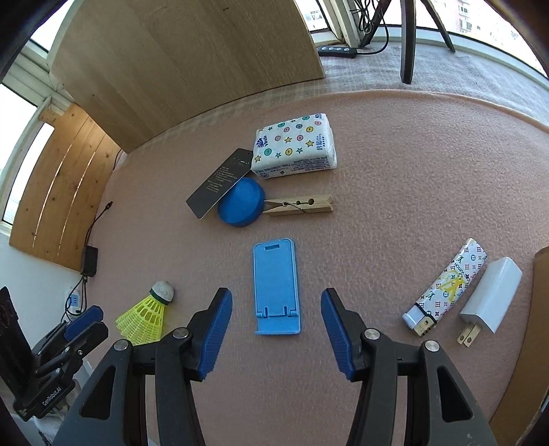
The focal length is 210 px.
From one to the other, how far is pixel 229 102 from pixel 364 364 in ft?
1.248

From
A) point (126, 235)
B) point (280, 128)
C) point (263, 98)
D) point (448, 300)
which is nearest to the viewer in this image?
point (448, 300)

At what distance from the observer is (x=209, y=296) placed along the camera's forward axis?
7.79 inches

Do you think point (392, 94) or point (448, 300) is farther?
point (392, 94)

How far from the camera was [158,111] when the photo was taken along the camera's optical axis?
1.064 ft

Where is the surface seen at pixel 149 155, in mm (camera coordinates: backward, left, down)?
(-374, 272, -179)

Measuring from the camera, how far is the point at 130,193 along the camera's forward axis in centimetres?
35.9

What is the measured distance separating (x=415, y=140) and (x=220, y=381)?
29.6 centimetres

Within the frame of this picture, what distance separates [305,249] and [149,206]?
27.2 cm

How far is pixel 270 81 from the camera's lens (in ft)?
0.824

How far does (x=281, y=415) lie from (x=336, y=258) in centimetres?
14.4

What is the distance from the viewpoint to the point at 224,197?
20.7cm

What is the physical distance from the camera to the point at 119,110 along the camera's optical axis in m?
0.318

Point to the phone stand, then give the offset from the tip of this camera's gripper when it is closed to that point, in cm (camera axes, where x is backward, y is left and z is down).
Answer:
(276, 287), offset (-3.8, 0.1, 0.3)

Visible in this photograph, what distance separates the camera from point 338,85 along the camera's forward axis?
0.702 ft

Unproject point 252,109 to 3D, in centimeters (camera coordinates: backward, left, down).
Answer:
(-26.4, 3.4, -18.6)

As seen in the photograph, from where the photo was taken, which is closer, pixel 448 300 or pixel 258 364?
pixel 448 300

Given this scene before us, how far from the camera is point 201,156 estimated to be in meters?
0.275
